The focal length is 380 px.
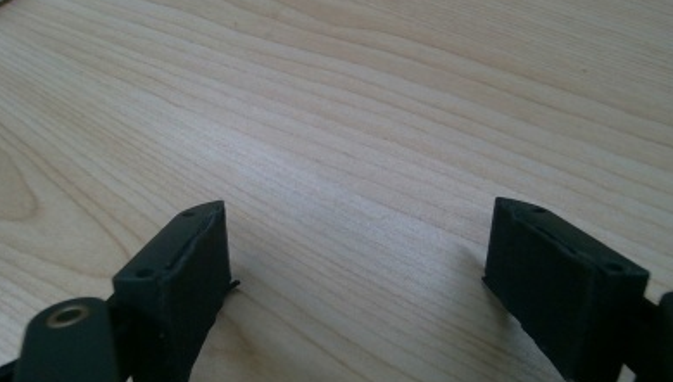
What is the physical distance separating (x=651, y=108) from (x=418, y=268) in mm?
110

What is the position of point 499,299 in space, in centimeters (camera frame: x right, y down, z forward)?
(4.4, 2.9, 10.2)

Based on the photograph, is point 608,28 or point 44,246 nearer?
point 44,246

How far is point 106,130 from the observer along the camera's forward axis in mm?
129

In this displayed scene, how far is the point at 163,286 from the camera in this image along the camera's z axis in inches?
2.25

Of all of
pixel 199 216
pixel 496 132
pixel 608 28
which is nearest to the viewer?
pixel 199 216

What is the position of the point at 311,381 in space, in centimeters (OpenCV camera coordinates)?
(-0.6, 4.6, 9.0)

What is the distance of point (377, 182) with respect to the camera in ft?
0.393

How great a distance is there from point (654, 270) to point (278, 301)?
0.347 feet

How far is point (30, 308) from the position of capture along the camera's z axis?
0.098 metres

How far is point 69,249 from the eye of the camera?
10.6 centimetres

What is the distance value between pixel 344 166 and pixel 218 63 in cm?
6.9

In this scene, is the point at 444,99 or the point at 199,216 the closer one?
the point at 199,216

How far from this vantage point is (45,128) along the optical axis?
0.421 feet

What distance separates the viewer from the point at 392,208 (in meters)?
0.115

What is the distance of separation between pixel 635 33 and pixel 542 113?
0.222 feet

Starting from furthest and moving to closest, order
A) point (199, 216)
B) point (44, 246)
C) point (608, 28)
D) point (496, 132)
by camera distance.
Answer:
point (608, 28)
point (496, 132)
point (44, 246)
point (199, 216)

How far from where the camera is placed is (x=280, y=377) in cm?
9.1

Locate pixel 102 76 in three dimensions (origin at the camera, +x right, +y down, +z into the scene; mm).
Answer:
(-90, -44, 142)

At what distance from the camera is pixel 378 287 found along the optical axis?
103mm

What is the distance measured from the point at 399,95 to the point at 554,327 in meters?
0.094

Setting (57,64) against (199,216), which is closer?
(199,216)

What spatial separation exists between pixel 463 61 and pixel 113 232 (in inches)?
5.45
